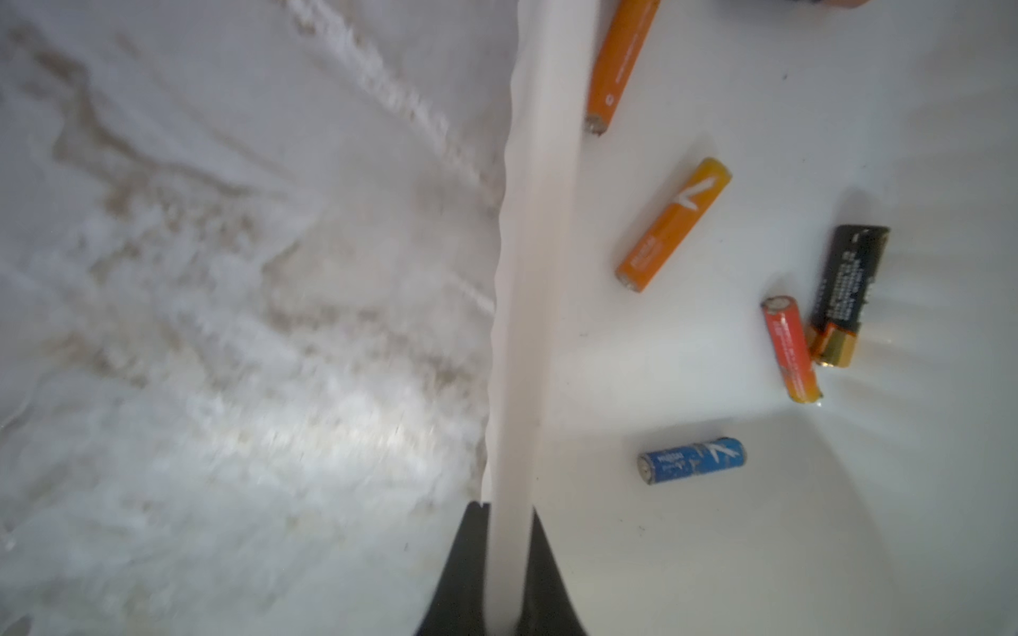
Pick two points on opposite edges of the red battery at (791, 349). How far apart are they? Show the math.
True size ~ 4.5 cm
Edge pixels: (776, 296), (806, 402)
Size in pixels = sqrt((806 - 776)**2 + (402 - 296)**2) = 110 px
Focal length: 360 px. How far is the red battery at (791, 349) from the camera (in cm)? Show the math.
Distance = focal length * true size / size in pixels = 360 * 4.5 / 110 = 14.7 cm
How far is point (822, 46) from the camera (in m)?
0.12
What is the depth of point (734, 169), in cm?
12.5
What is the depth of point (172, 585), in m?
0.17
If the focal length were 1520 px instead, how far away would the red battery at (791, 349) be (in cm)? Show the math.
Distance = focal length * true size / size in pixels = 1520 * 4.5 / 110 = 62.2 cm
